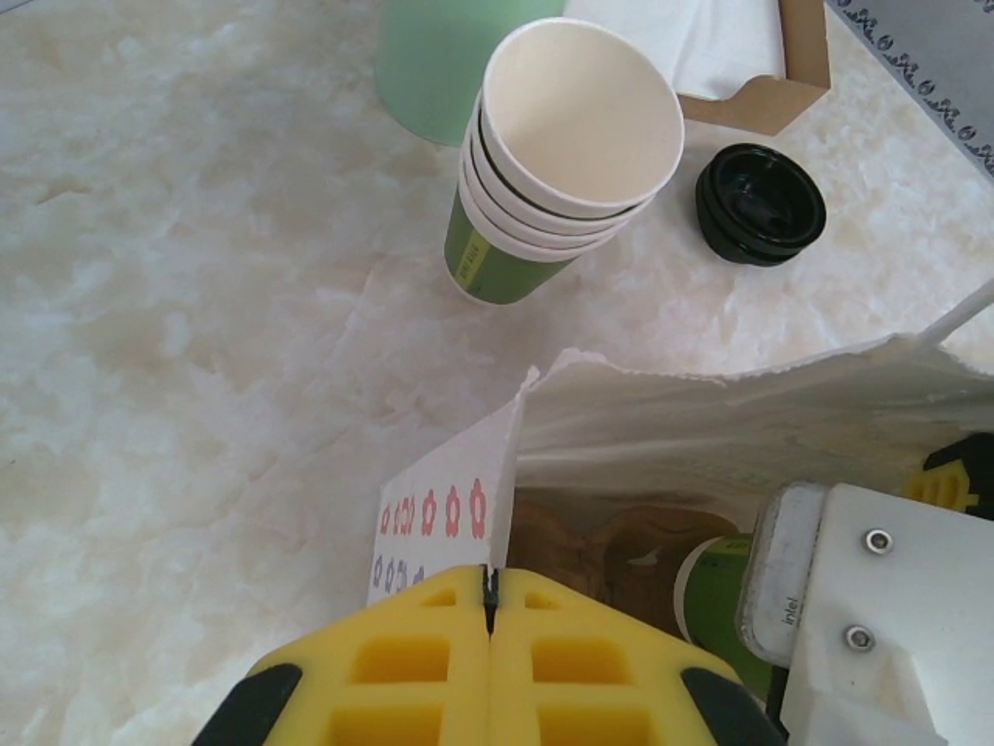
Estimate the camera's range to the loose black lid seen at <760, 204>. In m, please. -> 0.437 meters
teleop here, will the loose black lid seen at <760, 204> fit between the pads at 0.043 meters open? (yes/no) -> No
